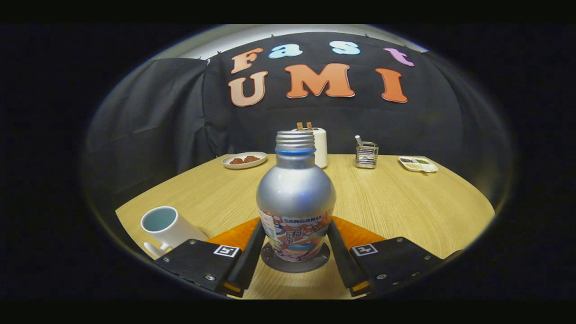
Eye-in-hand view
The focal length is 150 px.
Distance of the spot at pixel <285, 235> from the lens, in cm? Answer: ~10.9 cm
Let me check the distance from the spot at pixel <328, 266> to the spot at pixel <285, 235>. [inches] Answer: ~4.3 in
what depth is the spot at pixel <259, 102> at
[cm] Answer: ~83.5 cm
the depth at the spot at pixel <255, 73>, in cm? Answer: ~75.9 cm
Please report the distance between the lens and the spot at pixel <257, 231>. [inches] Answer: ~4.6 in
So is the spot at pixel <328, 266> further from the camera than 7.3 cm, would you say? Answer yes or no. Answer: yes
